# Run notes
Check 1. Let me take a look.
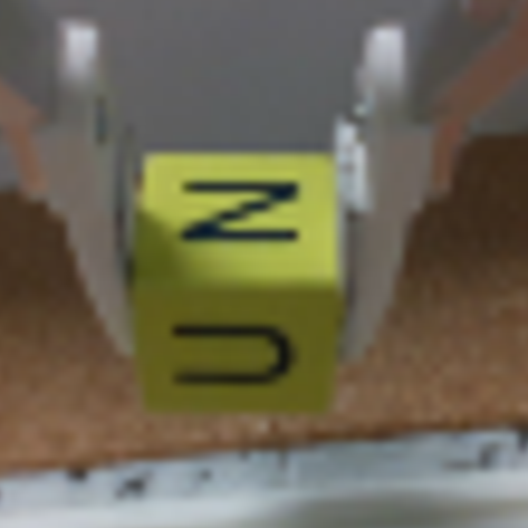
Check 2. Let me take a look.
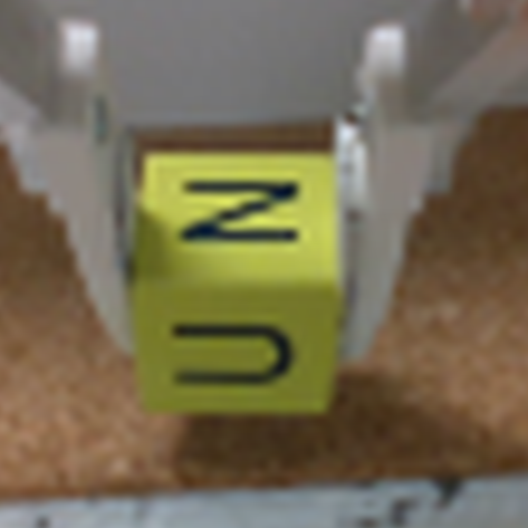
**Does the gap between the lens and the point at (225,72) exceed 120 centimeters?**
no

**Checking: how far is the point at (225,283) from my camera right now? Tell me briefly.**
Maybe 17.5 centimeters.

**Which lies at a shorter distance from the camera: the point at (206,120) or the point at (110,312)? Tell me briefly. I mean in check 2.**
The point at (110,312) sits closer.

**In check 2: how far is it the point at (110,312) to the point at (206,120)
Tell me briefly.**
About 34.7 centimeters.

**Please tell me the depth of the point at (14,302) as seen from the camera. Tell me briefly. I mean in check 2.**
Approximately 27.9 centimeters.

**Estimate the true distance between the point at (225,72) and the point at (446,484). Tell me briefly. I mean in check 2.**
They're about 35.3 centimeters apart.

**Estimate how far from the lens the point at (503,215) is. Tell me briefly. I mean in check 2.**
Looks like 34.1 centimeters.

